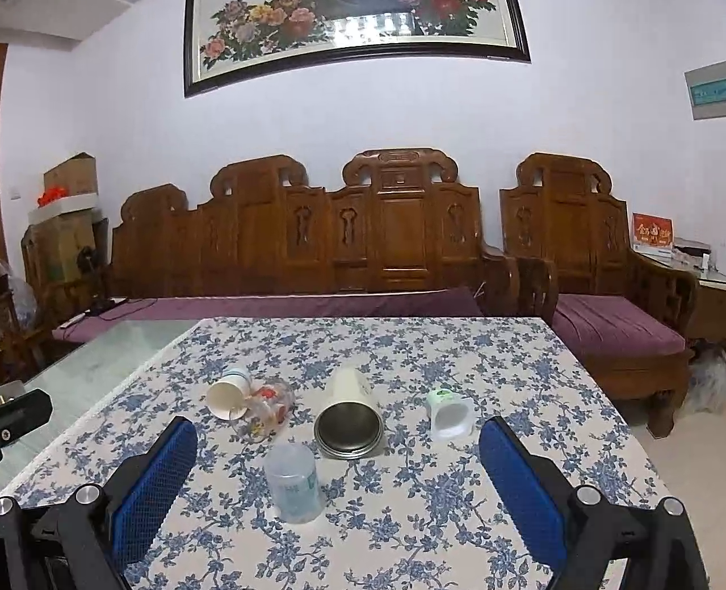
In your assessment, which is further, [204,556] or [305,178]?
[305,178]

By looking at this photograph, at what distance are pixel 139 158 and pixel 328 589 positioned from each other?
226.5 cm

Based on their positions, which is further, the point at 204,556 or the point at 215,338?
the point at 215,338

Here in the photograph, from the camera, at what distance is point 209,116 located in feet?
5.21

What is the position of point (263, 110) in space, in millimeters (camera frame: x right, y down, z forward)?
(-486, -950, 1553)

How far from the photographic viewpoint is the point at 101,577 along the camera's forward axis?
3.4 centimetres

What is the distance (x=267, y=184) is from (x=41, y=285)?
1435 mm

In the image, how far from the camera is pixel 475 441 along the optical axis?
45.2 centimetres

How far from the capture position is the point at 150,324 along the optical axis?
3.262ft

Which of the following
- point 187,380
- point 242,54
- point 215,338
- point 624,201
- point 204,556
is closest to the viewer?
point 204,556

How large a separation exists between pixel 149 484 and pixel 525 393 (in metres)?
0.61

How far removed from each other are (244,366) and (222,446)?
26.1 cm

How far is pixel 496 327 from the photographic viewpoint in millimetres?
840

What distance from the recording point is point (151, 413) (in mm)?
523

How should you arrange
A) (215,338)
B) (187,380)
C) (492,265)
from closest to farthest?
(187,380) → (215,338) → (492,265)

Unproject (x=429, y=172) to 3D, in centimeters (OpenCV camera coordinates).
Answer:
(30.7, -56.2, 151.5)

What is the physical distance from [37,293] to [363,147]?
1.94m

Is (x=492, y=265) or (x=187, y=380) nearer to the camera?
(x=187, y=380)

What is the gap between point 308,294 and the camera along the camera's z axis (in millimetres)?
1604

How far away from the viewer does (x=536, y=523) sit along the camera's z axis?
0.07m

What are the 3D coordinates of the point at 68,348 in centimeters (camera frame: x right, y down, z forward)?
(-142.4, 23.0, 123.6)

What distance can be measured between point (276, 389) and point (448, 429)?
266 millimetres

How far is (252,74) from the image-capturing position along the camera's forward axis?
1.50 m
